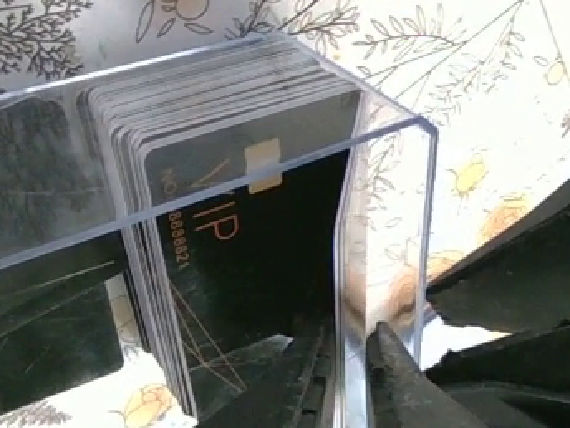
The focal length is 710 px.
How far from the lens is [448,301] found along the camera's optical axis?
171 mm

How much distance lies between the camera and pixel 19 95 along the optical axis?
6.62 inches

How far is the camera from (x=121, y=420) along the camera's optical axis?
0.771 ft

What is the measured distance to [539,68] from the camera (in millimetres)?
249

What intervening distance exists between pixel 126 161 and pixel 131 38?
0.134ft

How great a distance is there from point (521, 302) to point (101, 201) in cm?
9.5

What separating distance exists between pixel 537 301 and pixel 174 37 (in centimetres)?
10.7

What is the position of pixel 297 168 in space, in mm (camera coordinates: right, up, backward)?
(3, 9, -146)

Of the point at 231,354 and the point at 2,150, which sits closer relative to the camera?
the point at 2,150

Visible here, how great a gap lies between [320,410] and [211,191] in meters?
0.054

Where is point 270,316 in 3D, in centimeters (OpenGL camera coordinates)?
(-0.3, -2.5, -17.8)

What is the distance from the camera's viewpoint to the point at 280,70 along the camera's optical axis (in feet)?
0.560

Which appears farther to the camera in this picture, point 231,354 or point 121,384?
point 121,384

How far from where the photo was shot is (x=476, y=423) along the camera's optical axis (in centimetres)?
8.7

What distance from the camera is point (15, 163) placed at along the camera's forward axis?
0.497 feet

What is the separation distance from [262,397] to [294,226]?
0.219 feet

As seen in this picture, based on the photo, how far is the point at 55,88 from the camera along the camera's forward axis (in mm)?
170

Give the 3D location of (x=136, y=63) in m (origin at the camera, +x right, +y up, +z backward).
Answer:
(-0.035, 0.036, -0.178)

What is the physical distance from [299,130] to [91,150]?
4.3 centimetres

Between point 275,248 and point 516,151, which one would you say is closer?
point 275,248

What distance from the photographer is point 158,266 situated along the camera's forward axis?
6.33 inches

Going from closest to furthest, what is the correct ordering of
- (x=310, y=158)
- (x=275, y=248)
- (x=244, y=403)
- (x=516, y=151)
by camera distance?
(x=244, y=403) → (x=310, y=158) → (x=275, y=248) → (x=516, y=151)

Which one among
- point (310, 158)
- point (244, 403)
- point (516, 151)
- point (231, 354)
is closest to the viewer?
point (244, 403)
